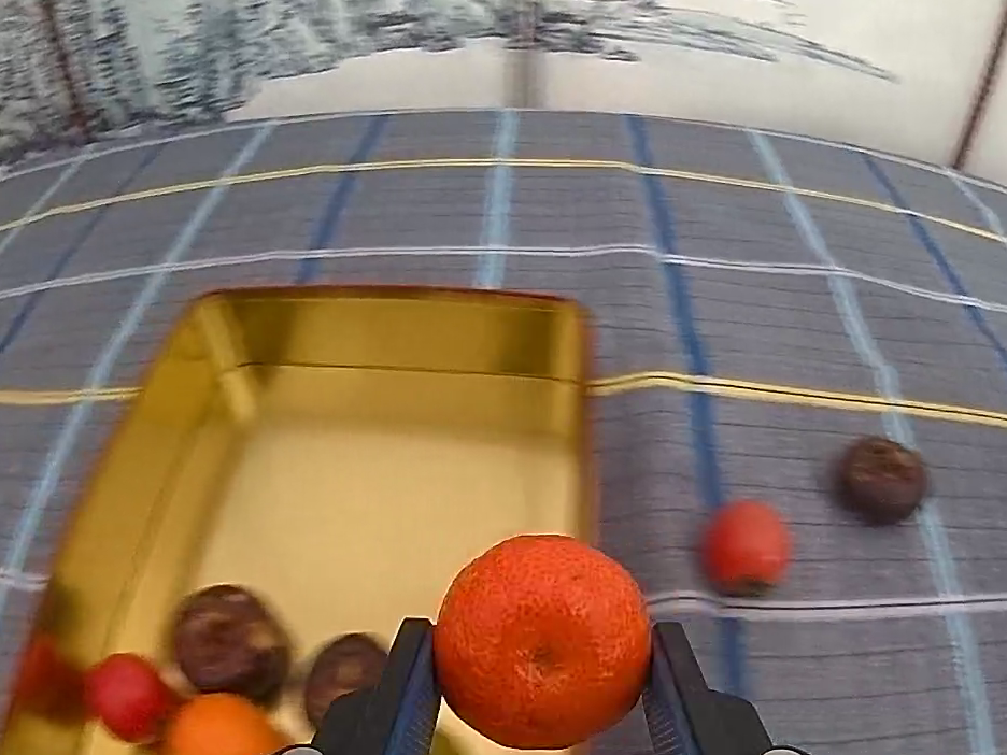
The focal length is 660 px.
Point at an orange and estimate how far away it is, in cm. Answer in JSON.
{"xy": [542, 640], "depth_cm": 10.8}
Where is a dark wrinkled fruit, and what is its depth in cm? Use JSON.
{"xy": [883, 476], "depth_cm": 24.3}
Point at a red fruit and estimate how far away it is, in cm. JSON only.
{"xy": [741, 547], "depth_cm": 21.9}
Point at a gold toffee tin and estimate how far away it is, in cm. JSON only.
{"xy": [365, 427], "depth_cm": 27.7}
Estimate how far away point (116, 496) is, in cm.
21.3
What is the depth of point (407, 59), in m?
0.551
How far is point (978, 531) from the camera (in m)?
0.255
